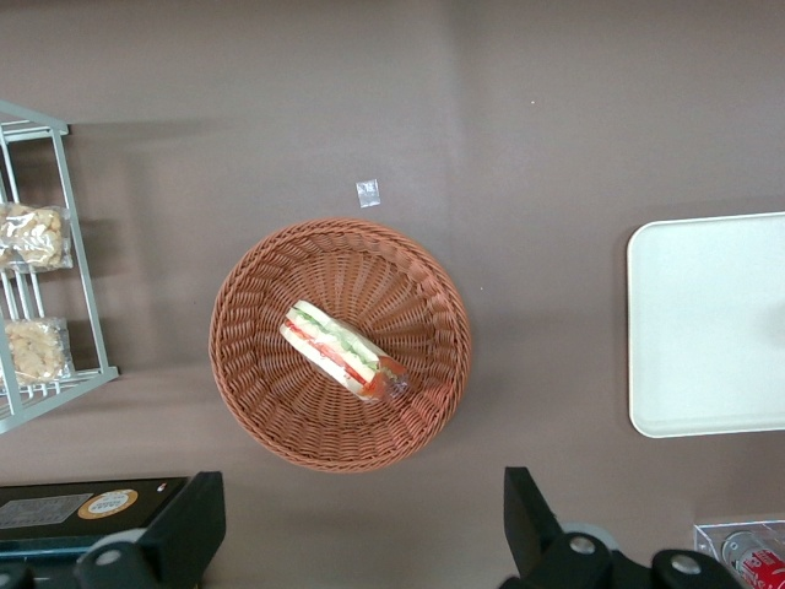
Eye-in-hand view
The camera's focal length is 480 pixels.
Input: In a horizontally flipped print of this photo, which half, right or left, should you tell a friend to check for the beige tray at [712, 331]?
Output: left
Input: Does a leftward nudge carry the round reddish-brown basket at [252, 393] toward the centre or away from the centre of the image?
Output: away from the centre
